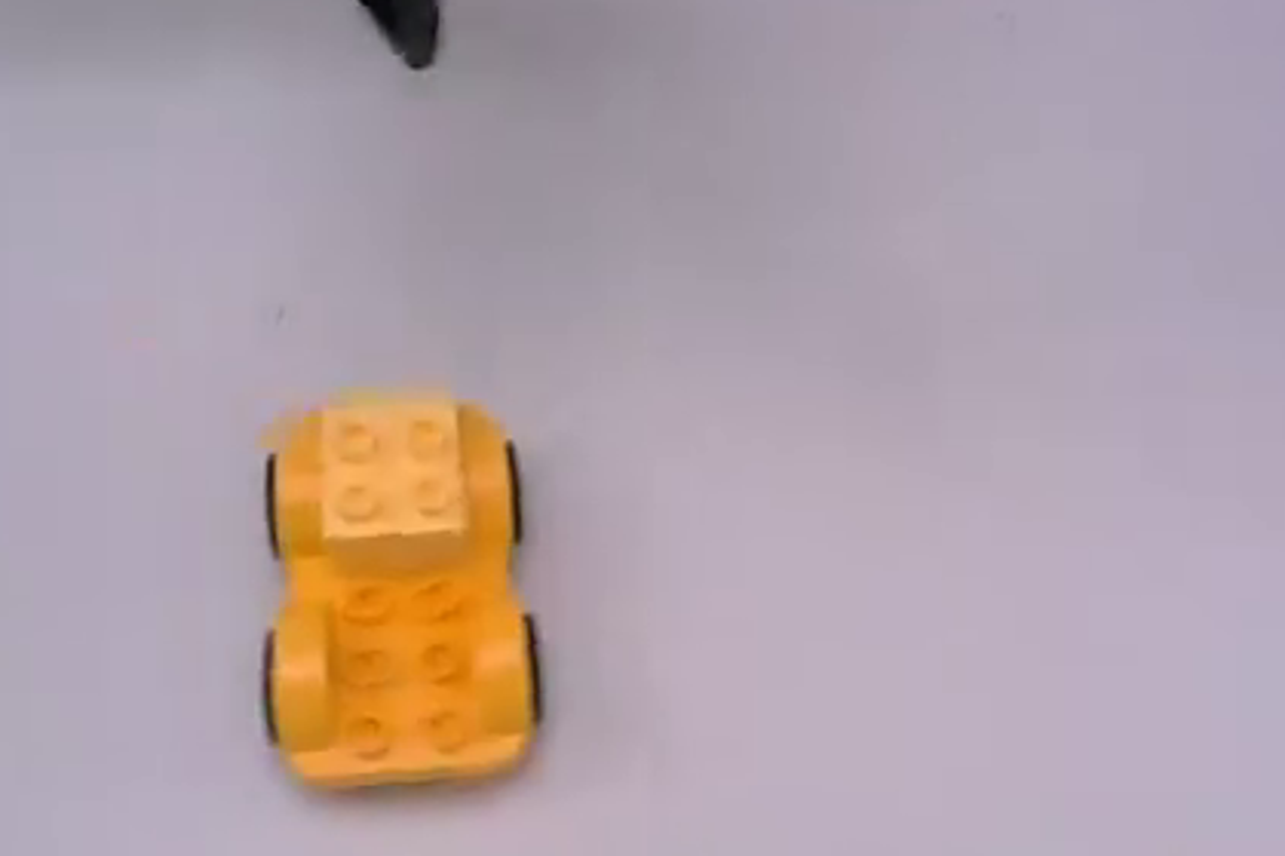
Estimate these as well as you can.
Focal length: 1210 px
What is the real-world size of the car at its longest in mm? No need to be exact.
89 mm

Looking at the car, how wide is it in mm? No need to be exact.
53 mm

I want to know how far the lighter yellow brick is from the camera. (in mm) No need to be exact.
271 mm

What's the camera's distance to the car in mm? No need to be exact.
267 mm

